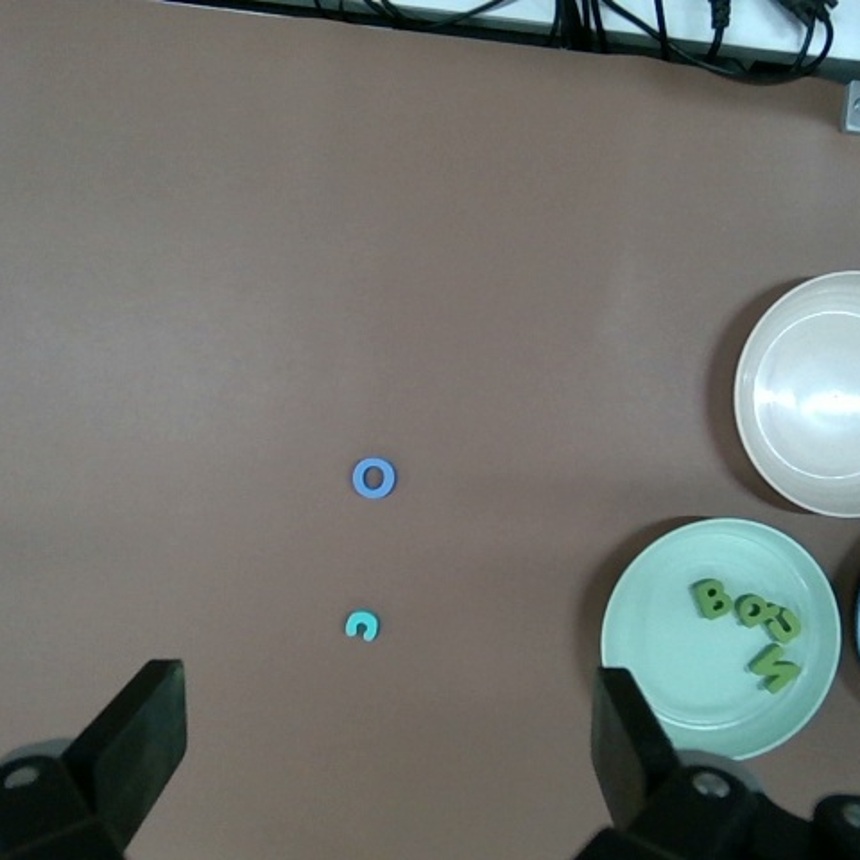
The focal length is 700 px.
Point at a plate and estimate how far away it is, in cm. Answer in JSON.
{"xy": [688, 658], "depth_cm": 57.3}
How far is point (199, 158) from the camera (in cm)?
54.1
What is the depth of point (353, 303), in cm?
55.2
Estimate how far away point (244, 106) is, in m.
0.54
